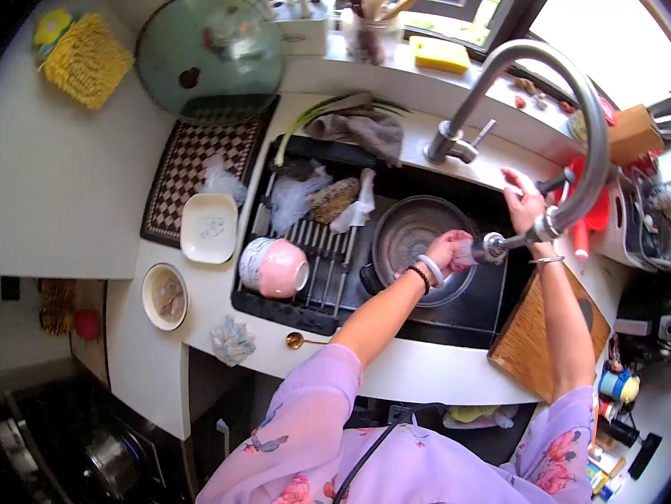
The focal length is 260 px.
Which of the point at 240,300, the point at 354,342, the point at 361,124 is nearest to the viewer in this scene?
the point at 354,342

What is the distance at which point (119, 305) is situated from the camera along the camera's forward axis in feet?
1.770

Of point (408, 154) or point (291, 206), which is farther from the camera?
point (291, 206)

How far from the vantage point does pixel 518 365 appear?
413 millimetres

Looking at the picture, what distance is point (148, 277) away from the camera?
47.5 cm

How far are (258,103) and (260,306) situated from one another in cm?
47.9

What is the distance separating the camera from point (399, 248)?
687 millimetres

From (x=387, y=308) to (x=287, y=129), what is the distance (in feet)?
1.377

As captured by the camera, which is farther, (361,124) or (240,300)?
(240,300)

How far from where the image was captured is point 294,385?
257 millimetres

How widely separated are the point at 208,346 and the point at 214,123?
53.3cm

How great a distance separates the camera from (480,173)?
50.7 cm

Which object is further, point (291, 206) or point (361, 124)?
point (291, 206)

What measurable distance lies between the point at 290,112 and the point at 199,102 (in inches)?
12.01

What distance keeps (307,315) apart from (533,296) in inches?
18.93

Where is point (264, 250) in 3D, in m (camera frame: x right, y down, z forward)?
(-0.135, -0.003, 0.483)

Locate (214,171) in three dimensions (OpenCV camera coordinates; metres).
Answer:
(-0.260, -0.171, 0.490)

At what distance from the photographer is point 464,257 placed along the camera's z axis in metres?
0.459

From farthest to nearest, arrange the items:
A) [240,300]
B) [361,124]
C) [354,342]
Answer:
[240,300], [361,124], [354,342]

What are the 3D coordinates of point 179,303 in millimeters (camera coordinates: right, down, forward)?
(-338, 108, 475)

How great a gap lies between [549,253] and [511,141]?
0.271 meters

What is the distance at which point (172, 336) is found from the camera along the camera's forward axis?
0.501 m

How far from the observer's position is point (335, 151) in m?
0.518
